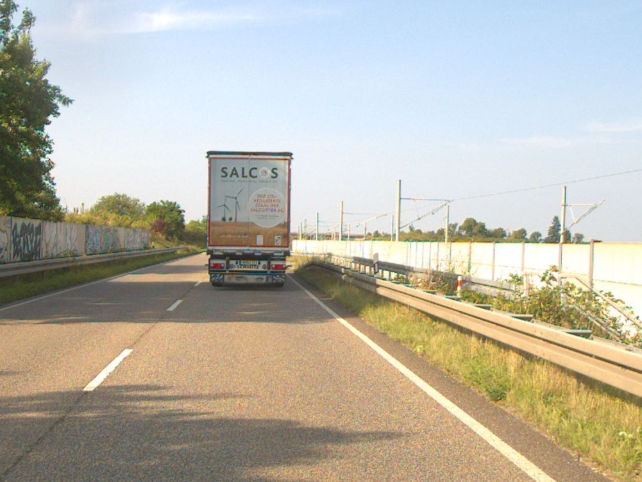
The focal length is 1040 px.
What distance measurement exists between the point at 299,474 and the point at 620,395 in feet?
12.9

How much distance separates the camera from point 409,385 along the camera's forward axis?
36.3 ft

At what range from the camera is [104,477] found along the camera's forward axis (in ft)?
21.4

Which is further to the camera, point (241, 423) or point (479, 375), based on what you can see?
point (479, 375)

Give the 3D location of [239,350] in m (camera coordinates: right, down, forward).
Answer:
(-1.13, 1.45, 14.32)

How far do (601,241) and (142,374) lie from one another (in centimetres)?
2065

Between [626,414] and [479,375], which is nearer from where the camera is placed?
[626,414]

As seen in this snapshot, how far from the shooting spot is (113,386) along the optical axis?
1050cm

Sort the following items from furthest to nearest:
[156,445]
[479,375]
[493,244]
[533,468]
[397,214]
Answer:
[397,214]
[493,244]
[479,375]
[156,445]
[533,468]

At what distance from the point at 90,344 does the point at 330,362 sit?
3.73 m

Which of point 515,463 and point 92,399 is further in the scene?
point 92,399

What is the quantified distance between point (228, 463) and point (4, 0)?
27.3 m

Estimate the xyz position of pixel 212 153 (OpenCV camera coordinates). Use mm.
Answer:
(-3217, -2470, 30596)

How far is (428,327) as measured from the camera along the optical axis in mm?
16577

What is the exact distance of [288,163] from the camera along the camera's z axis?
30551mm

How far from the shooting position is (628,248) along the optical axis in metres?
27.0

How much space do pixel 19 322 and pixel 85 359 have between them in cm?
597

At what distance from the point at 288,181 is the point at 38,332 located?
15.0 meters

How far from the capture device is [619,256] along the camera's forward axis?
27.5 meters

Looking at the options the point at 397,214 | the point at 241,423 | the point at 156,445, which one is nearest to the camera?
the point at 156,445

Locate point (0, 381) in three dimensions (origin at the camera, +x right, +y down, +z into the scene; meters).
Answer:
(-3.39, 1.41, 10.76)

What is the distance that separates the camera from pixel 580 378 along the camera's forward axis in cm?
1012

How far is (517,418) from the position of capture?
29.6 ft
